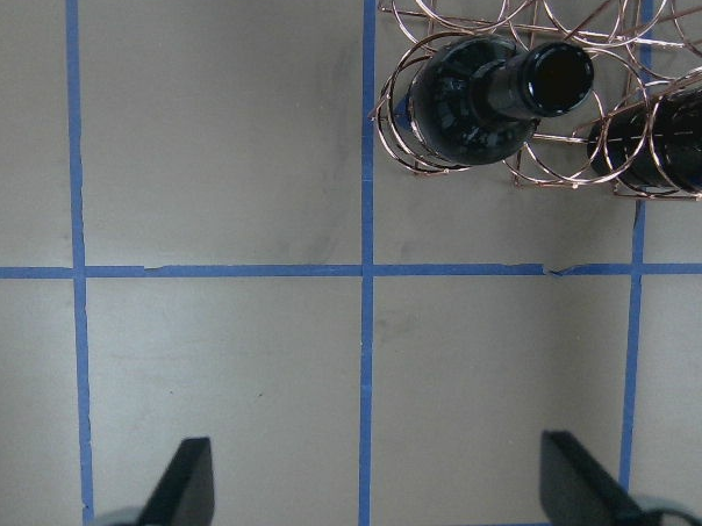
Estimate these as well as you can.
Query: Should the arm shift up or down, in the image from its camera, to be aimed at the bottle located at 478,99?
Result: Up.
Query: Along the gripper's axis, how far is the bottle located at 478,99 ahead of the jaws, in centimetres? Roughly is fine. Don't use digits.
Result: Twelve centimetres.
Query: How far do I need to slide sideways to line up with the bottle located at 478,99, in centimetres? Roughly is fine. Don't use digits.
Result: Six centimetres to the right.
